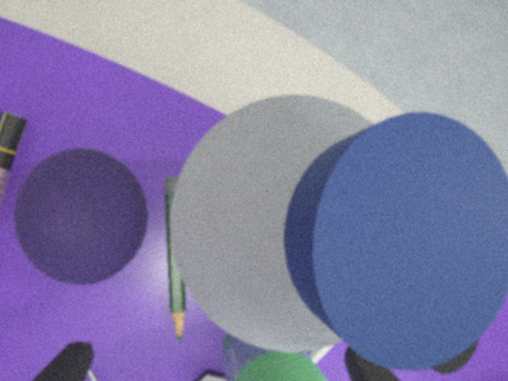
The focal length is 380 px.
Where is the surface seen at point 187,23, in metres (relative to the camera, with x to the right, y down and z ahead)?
(-0.039, -0.105, 0.216)

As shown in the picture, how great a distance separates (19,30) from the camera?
198 mm

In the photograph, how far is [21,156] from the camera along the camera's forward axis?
0.196m

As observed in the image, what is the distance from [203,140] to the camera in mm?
88

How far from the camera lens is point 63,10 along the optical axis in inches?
8.08

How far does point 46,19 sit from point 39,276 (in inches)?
6.55

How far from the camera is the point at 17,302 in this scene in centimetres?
19.0

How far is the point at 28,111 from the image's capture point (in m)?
0.197

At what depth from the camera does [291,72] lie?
0.224 m

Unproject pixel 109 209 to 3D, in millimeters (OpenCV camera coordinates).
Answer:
(-59, 7, 146)

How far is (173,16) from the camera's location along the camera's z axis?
0.707ft
